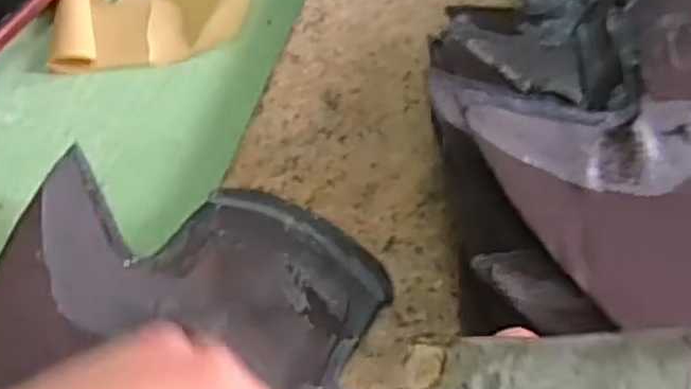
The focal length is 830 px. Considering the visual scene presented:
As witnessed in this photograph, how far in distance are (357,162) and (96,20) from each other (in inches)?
6.74

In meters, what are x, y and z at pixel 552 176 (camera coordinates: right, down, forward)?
(0.071, -0.007, 0.299)

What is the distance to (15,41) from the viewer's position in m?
0.43

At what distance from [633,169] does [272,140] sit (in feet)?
0.50

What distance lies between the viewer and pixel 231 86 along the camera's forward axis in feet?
1.37

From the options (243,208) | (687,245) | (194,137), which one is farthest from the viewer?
(194,137)

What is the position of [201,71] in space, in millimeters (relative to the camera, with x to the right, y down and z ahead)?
(-75, -64, 423)

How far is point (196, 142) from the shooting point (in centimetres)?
39.8

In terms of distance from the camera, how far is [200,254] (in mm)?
337

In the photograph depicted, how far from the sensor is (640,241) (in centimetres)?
29.3

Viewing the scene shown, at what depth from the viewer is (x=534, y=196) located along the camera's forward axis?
29.6cm

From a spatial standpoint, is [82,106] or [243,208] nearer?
[243,208]

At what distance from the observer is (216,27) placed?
43.6 centimetres

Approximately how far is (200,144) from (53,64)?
91 millimetres

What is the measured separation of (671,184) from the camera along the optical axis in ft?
0.97

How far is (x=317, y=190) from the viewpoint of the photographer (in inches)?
14.33

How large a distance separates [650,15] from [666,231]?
0.253 feet

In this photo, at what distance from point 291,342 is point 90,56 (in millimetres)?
195

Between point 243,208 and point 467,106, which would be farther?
point 243,208

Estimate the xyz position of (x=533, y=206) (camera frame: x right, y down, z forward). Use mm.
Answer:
(63, 3, 294)

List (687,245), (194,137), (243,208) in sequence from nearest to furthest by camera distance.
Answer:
(687,245) < (243,208) < (194,137)

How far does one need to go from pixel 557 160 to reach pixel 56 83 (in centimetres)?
25.4
